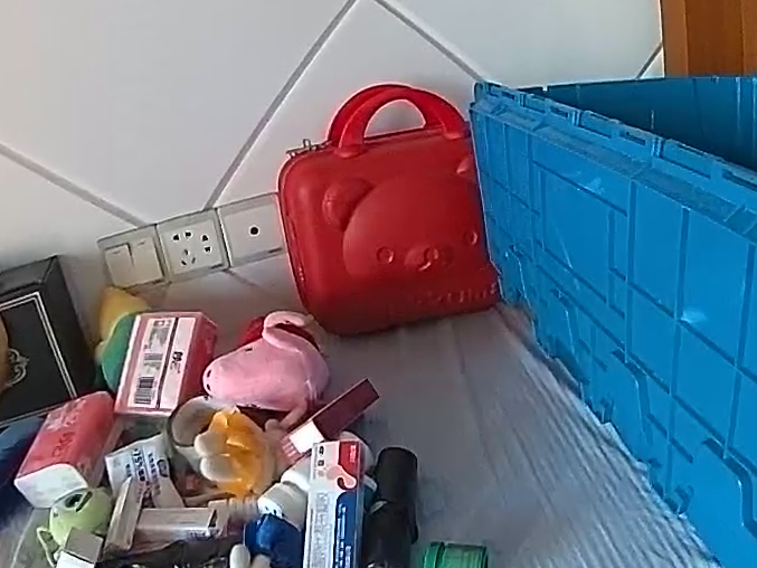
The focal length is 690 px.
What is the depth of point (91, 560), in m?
0.51
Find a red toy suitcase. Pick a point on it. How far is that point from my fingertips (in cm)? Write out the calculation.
Where the fingertips would meet: at (382, 566), depth ≈ 13.1 cm
Red toy suitcase: at (382, 218), depth ≈ 76.7 cm
Forward = object depth - fingertip depth = 76.7 - 13.1 = 63.6 cm
Right of the fingertips ≈ -0.1 cm
Down from the fingertips ≈ -22.8 cm
Distance = sqrt(forward^2 + right^2 + down^2) = sqrt(63.6^2 + (-0.1)^2 + (-22.8)^2) = 67.6 cm
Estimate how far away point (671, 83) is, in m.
0.70
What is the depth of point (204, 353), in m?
0.72
